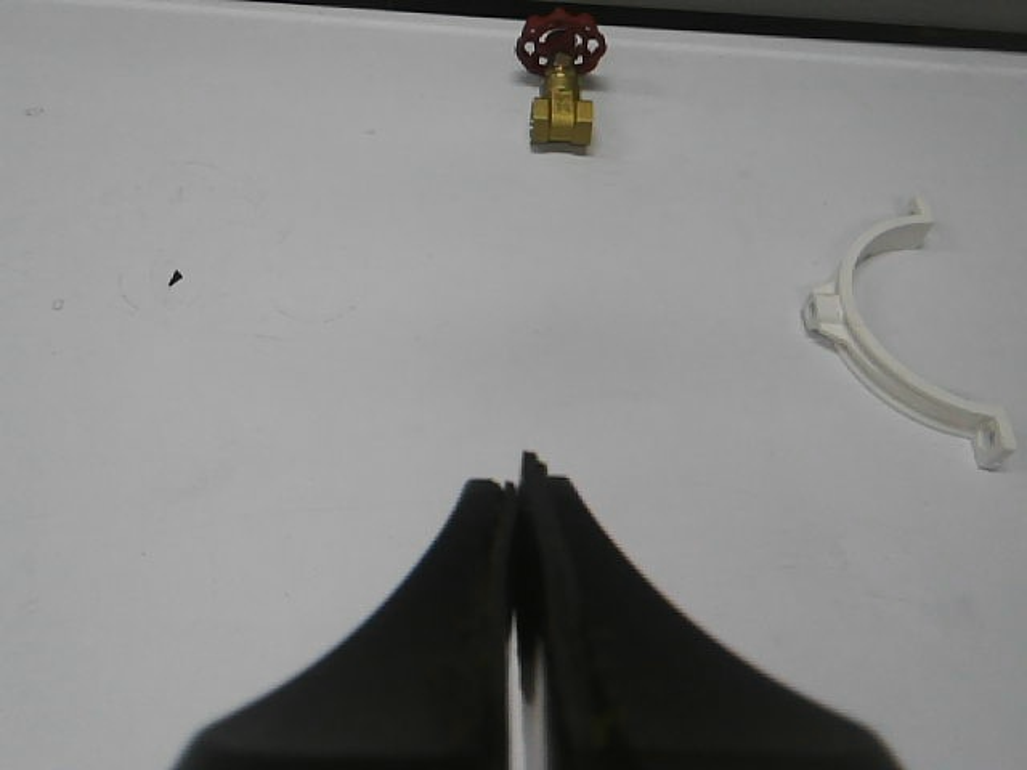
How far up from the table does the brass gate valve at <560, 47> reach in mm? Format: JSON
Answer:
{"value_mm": 43}
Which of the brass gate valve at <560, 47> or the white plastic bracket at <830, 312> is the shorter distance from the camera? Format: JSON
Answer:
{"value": "white plastic bracket"}
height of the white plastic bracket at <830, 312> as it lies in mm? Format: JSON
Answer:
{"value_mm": 19}
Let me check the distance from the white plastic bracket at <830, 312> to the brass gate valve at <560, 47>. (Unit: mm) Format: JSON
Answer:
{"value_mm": 216}
